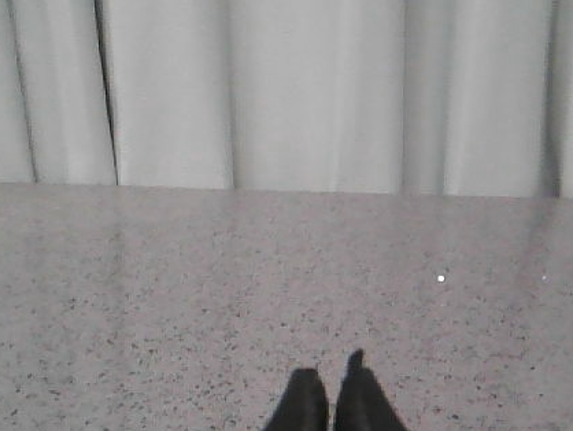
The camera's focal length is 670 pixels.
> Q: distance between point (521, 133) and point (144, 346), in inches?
They're about 16.5 in apart.
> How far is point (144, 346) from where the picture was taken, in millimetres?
Somewhere near 357 mm.
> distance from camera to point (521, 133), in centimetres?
Roughly 62.0 cm.
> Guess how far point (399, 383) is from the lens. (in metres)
Looks like 0.323 m.
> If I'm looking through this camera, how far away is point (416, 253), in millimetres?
490 mm or so.
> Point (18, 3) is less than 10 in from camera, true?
No
